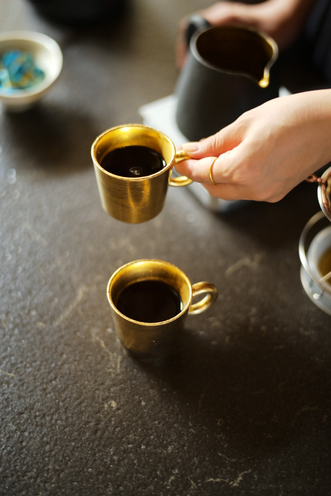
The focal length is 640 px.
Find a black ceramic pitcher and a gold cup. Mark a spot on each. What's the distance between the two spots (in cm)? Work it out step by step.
Black ceramic pitcher: pixel (223, 77), depth ≈ 53.8 cm
Gold cup: pixel (157, 330), depth ≈ 45.7 cm
Difference across the image ≈ 21.0 cm
Depth difference = 53.8 - 45.7 = 8.1 cm
Straight-line distance = sqrt(difference across the image^2 + depth difference^2) = sqrt(21.0^2 + 8.1^2) = 22.5 cm
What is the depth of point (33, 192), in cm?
61.0
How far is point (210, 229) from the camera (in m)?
0.598
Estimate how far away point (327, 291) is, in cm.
52.6
